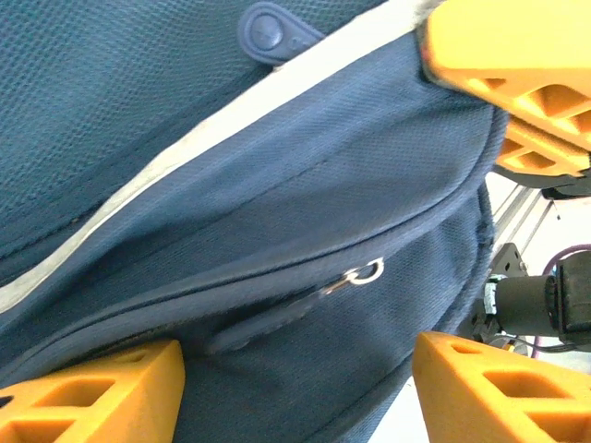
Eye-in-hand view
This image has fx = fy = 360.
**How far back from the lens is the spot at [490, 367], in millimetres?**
70

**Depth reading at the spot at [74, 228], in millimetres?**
76

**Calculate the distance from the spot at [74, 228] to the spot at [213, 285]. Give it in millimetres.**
33

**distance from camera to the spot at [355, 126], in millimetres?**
77

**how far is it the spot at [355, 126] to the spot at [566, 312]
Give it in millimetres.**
326

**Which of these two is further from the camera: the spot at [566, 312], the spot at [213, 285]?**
spot at [566, 312]

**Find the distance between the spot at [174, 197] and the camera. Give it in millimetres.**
76

